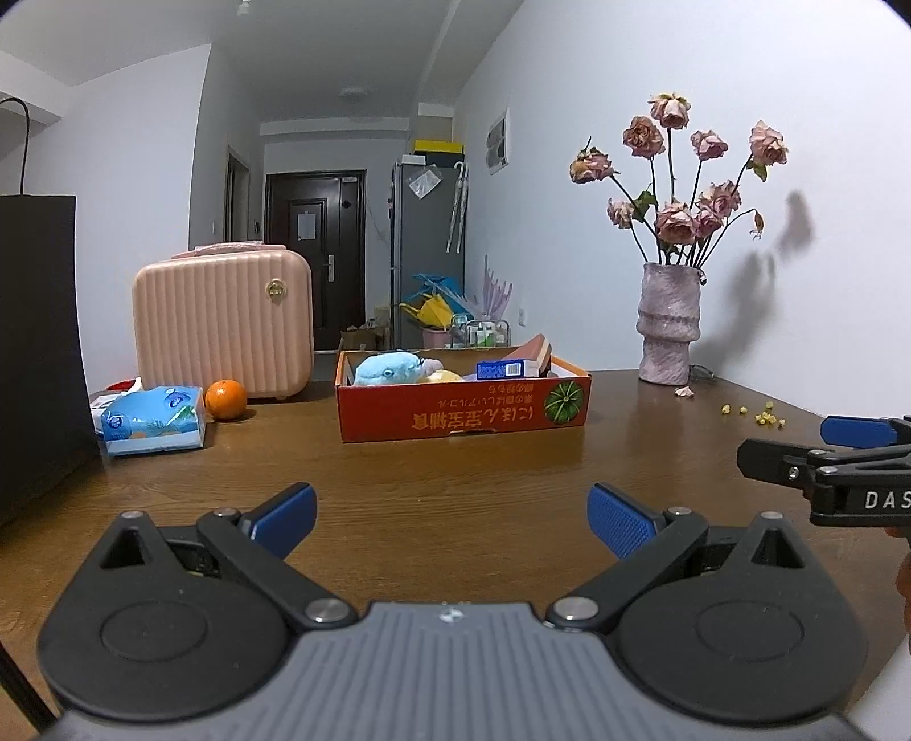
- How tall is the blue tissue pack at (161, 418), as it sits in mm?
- It stands 61 mm high.
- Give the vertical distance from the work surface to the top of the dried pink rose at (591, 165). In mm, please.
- Its top is 402 mm up.
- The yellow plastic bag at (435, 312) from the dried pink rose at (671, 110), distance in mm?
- About 2340 mm apart.
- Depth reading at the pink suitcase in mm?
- About 586 mm.
